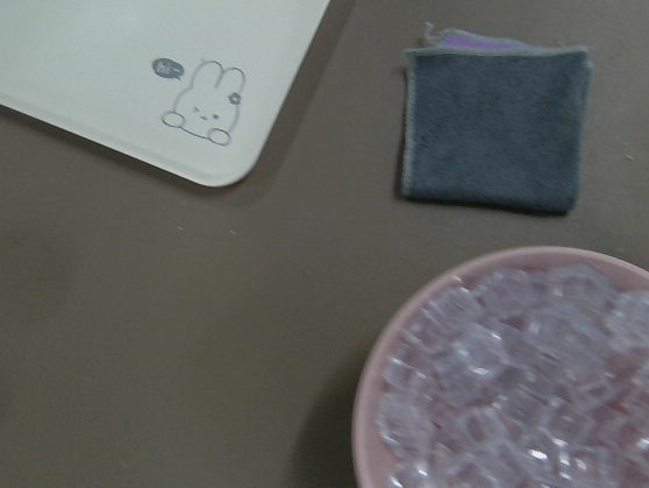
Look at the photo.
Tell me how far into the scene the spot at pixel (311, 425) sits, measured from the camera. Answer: The depth is 382 mm.
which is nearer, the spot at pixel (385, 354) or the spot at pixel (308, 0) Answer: Should be the spot at pixel (385, 354).
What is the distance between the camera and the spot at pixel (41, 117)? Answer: Its depth is about 441 mm.
